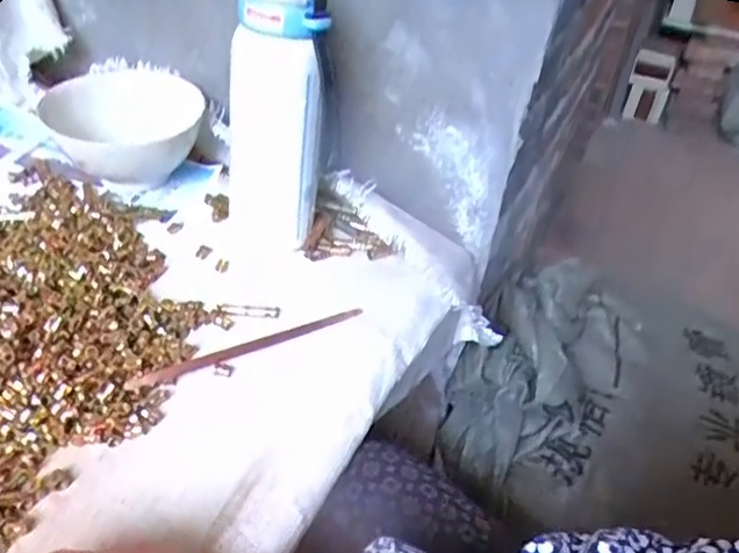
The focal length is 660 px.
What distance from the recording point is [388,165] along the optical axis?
0.633 meters

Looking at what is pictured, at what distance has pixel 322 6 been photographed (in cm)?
45.6

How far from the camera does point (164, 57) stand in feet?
2.166

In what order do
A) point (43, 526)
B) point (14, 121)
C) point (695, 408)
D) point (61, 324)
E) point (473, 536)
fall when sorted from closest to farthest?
1. point (43, 526)
2. point (473, 536)
3. point (61, 324)
4. point (14, 121)
5. point (695, 408)

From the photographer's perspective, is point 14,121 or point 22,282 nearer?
point 22,282

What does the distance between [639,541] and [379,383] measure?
197 mm

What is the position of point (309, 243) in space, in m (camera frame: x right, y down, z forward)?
(-0.053, -0.029, 0.585)

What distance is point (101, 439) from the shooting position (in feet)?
1.379

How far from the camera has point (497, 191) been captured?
593mm

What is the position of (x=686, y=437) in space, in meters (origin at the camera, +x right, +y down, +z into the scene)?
(0.375, 0.191, 0.779)

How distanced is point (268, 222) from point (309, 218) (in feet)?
0.118

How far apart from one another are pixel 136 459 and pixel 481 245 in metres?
0.368

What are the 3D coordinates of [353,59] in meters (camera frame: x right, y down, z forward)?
(-0.014, -0.192, 0.582)

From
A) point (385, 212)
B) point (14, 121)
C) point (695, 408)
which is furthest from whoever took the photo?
point (695, 408)

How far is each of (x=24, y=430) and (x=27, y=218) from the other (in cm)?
23.4

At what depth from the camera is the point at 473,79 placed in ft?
1.751

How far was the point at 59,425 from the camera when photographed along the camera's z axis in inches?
16.57

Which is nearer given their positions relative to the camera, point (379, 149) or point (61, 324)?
point (61, 324)

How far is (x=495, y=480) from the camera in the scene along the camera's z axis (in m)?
0.732

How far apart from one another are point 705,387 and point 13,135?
87.3 cm

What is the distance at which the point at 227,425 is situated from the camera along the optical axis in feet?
1.457

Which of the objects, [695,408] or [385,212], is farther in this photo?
[695,408]

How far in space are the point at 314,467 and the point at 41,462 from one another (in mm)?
167
